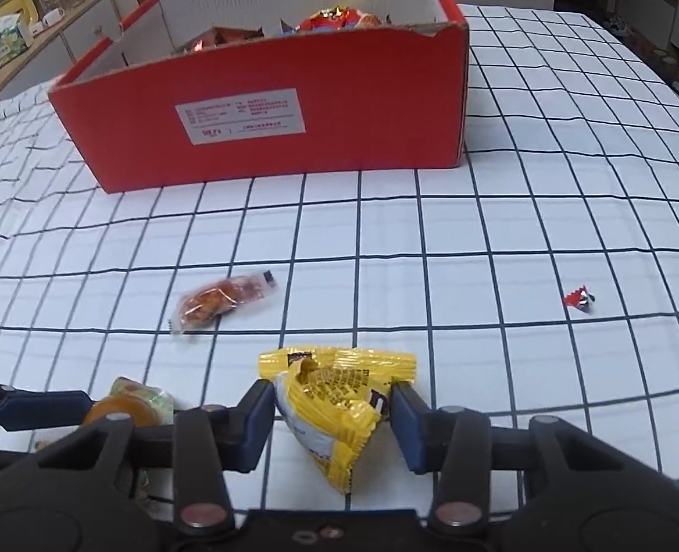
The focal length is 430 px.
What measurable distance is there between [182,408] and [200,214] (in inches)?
5.44

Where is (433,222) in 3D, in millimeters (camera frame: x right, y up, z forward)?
(57, 32, 256)

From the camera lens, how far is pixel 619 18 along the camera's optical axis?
1.915 metres

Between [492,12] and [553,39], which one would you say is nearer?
[553,39]

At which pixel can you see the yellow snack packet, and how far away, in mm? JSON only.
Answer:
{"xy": [337, 405], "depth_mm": 131}

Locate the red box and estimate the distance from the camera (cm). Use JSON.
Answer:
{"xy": [261, 126], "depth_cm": 26.0}

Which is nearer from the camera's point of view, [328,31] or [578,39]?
[328,31]

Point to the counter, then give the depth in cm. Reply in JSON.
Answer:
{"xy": [517, 242], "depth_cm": 23.9}

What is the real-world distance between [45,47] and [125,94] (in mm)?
790

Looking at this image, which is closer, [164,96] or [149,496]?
[149,496]

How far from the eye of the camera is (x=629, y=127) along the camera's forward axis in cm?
29.6

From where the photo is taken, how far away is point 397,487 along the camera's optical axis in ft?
0.558

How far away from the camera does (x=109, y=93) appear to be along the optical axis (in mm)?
234

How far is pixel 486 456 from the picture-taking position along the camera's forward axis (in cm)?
7.3

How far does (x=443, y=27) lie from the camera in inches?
7.68

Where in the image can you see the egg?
[125, 408]

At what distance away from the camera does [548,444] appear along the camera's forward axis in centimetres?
7.6

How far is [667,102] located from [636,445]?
358 mm

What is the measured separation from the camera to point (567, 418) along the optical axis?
0.576 feet

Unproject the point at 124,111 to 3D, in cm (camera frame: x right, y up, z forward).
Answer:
(-14.2, 11.0, 24.8)

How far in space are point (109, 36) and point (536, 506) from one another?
1.327 ft
